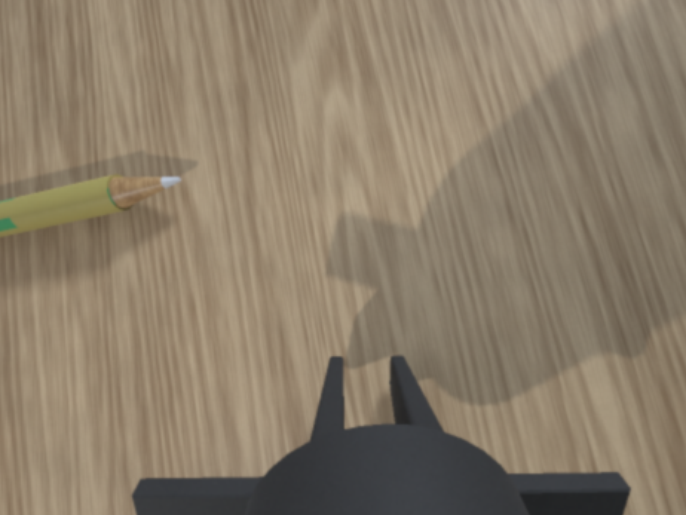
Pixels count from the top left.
nearer the camera, point (x=262, y=199) or point (x=624, y=204):
Point (x=624, y=204)
the marker near (x=46, y=208) depth:
20.0 cm
3D distance between point (x=247, y=235) and the marker near (x=46, y=208):
10.4 cm
point (x=642, y=202) depth (from camera):
15.6 cm
point (x=74, y=51) distance from viewpoint:
23.2 cm
